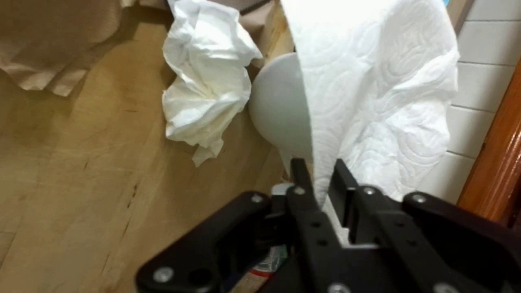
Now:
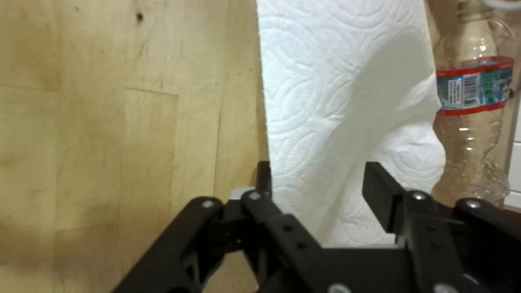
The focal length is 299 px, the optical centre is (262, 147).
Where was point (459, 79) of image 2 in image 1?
hidden
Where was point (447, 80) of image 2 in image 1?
hidden
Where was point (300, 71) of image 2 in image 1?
out of view
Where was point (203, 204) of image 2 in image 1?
on the gripper
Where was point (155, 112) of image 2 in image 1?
out of view
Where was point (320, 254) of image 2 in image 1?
on the gripper
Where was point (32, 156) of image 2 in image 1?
out of view
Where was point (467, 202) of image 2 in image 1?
on the gripper
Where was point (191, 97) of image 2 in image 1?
out of view
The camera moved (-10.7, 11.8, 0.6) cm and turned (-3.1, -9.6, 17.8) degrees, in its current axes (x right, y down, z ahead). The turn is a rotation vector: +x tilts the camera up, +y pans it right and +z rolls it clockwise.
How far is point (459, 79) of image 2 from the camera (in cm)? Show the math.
Same point in image 1: hidden, so can't triangulate
Estimated depth ≈ 26.9 cm
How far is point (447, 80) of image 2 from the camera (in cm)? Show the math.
Same point in image 1: hidden, so can't triangulate
Estimated depth ≈ 27.5 cm
